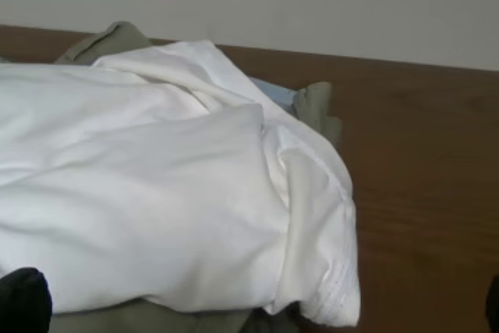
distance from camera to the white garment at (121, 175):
213 mm
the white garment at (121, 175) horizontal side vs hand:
left
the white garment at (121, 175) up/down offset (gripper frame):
down: 42 mm
